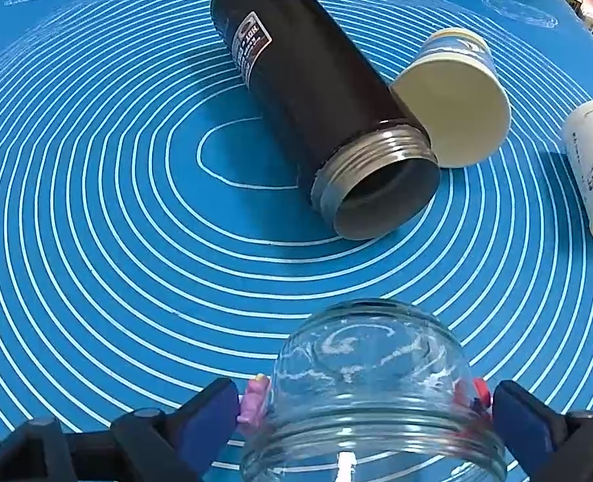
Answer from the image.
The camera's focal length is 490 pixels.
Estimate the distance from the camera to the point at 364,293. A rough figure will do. Maybe 9 in.
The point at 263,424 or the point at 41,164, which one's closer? The point at 263,424 is closest.
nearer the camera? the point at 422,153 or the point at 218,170 Pretty sure it's the point at 422,153.
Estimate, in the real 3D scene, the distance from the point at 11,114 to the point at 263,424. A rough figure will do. About 11 in apart.
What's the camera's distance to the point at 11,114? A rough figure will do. Looks like 11 in.
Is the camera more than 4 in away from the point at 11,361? Yes
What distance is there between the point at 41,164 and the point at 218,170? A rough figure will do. My estimate is 4 in.
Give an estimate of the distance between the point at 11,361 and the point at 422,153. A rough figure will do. About 8 in apart.
